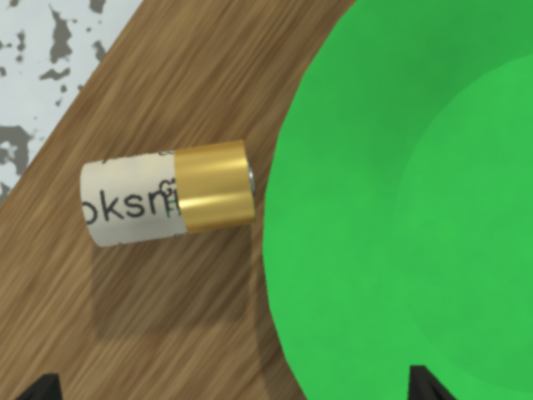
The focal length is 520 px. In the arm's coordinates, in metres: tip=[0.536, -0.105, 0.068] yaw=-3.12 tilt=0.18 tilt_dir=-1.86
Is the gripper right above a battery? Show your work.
Battery: pixel (167, 194)
Going straight down, the gripper lands at: (238, 285)
Error right in the picture ≈ -0.024 m
Error up in the picture ≈ 0.044 m
Picture right, in the arm's axes = (cos(yaw), sin(yaw)) = (cos(-3.12), sin(-3.12)) = (-1.000, -0.022)
Picture up, in the arm's axes = (-sin(yaw), cos(yaw)) = (0.022, -1.000)
Move = error right * picture right + error up * picture up = -0.024 * (-1.000, -0.022) + 0.044 * (0.022, -1.000) = (0.025, -0.043) m
New position = tip + move = (0.536, -0.105) + (0.025, -0.043) = (0.561, -0.148) m
Distance to move = sqrt(0.025^2 + (-0.043)^2) = 0.050 m
Lined up (within 0.02 m)? 0.050 >= 0.02, so no
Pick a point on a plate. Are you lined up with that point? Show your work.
Plate: pixel (493, 209)
Going straight down, the gripper lands at: (238, 285)
Error right in the picture ≈ 0.112 m
Error up in the picture ≈ 0.031 m
Picture right, in the arm's axes = (cos(yaw), sin(yaw)) = (cos(-3.12), sin(-3.12)) = (-1.000, -0.022)
Picture up, in the arm's axes = (-sin(yaw), cos(yaw)) = (0.022, -1.000)
Move = error right * picture right + error up * picture up = 0.112 * (-1.000, -0.022) + 0.031 * (0.022, -1.000) = (-0.111, -0.033) m
New position = tip + move = (0.536, -0.105) + (-0.111, -0.033) = (0.425, -0.138) m
Distance to move = sqrt((-0.111)^2 + (-0.033)^2) = 0.116 m
Lined up (within 0.02 m)? 0.116 >= 0.02, so no
